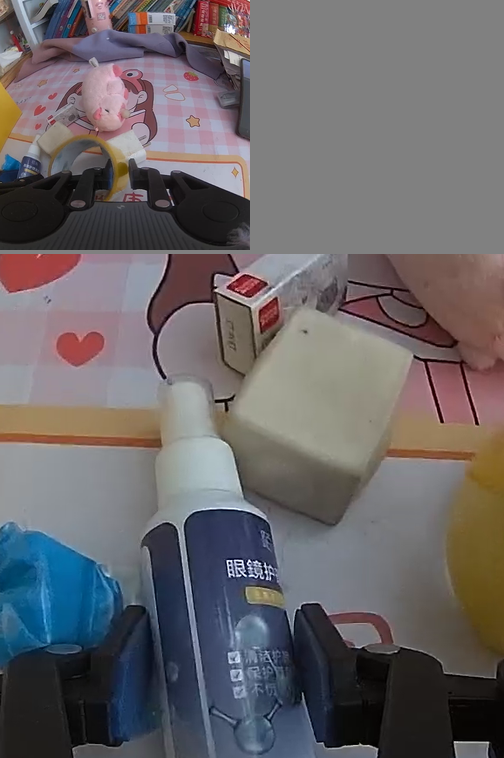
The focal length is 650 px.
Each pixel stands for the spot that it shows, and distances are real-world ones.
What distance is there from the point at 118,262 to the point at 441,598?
0.169 metres

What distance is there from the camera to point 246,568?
139 mm

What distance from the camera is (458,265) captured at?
0.198 metres

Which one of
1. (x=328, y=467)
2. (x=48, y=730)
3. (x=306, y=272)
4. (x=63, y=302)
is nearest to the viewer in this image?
(x=48, y=730)

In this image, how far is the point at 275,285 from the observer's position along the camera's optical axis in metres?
0.190

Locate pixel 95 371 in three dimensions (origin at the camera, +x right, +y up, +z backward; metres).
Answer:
(-0.052, 0.044, -0.208)

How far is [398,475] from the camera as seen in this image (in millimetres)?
201

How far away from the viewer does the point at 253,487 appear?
18.8cm

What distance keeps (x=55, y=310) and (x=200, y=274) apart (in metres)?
0.056

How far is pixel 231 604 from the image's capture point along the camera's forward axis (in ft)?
0.438

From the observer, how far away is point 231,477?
0.163 metres

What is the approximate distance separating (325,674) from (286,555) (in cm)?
7.9

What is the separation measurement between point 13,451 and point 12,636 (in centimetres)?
8.2

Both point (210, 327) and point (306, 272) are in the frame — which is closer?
point (306, 272)

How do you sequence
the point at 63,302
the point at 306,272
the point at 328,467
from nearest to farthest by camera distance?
the point at 328,467, the point at 306,272, the point at 63,302

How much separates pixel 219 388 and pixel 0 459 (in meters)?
0.074

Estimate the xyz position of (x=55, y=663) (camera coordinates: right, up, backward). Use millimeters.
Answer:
(-31, -25, -97)

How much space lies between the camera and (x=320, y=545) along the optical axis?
18.8cm

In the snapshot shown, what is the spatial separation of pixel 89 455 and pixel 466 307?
0.437ft

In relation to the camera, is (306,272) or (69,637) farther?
(306,272)

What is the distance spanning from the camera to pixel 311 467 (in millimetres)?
171

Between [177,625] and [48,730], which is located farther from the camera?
[177,625]

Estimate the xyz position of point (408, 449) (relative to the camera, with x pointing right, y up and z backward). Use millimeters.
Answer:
(51, 18, -207)
